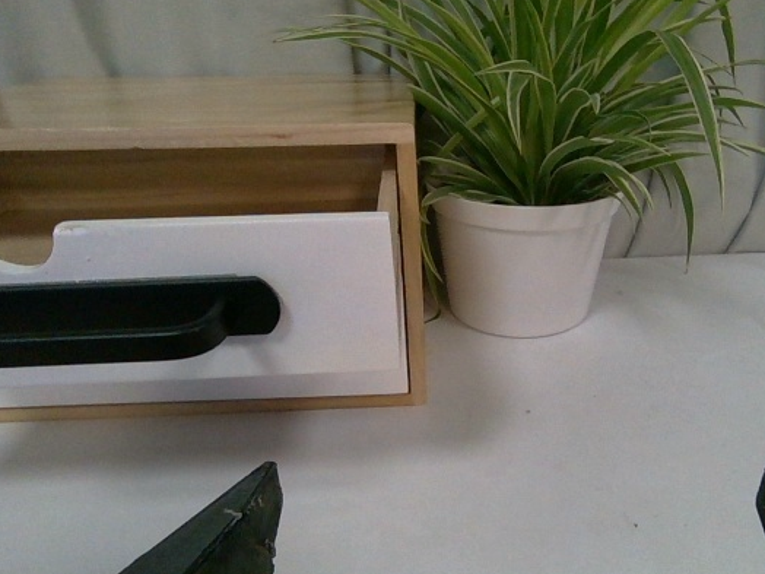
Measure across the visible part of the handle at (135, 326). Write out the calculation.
Actual size: about 3.5 cm
Endpoints: (134, 280), (137, 361)
Size in pixels = sqrt((137 - 134)^2 + (361 - 280)^2) = 81 px
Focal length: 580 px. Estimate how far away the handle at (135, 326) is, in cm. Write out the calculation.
Distance = focal length * actual size / size in pixels = 580 * 3.5 / 81 = 25.1 cm
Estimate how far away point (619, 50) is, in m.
0.422
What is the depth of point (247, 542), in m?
0.085
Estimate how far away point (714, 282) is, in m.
0.646
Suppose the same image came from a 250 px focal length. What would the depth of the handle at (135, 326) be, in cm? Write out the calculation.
Distance = focal length * actual size / size in pixels = 250 * 3.5 / 81 = 10.8 cm
